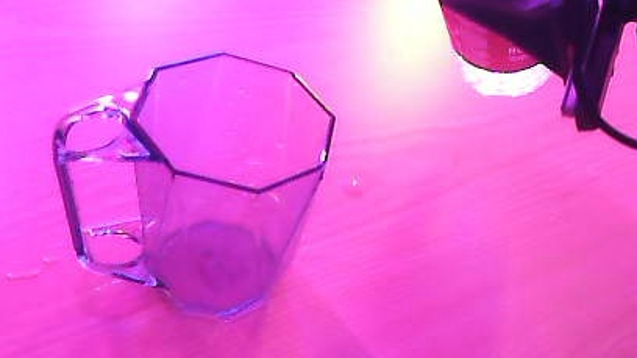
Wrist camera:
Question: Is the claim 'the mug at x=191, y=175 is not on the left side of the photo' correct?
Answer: no

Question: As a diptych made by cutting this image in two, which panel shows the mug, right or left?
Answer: left

